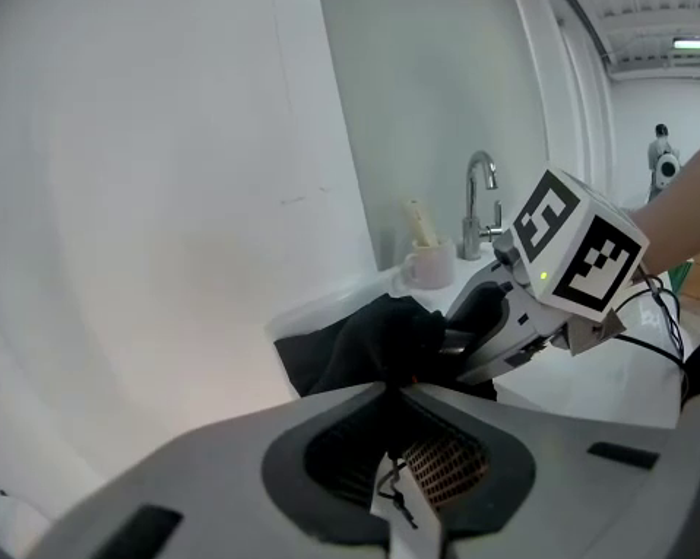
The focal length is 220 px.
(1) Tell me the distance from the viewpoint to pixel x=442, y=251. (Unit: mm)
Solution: Depth: 401 millimeters.
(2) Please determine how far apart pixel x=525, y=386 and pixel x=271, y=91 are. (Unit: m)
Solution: About 0.621 meters apart.
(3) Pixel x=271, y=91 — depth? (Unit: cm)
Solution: Pixel x=271, y=91 sits about 29.5 centimeters away.
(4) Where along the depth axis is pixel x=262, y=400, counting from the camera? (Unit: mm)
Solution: 408 millimeters, roughly.
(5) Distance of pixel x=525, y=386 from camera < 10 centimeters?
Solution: No
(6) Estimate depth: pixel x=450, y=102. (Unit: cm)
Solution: Looks like 58.5 centimeters.
